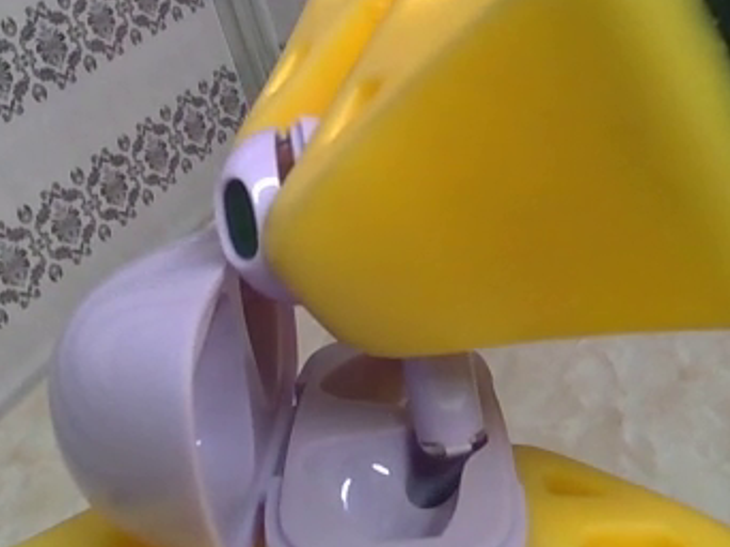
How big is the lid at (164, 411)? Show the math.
Physical span ≈ 2.4 cm
Endpoints: (130, 529), (214, 240)
Apparent span = √((214 - 130)² + (529 - 240)²) = 301 px
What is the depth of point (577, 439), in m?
0.448
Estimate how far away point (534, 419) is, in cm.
46.9
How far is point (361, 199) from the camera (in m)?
0.062
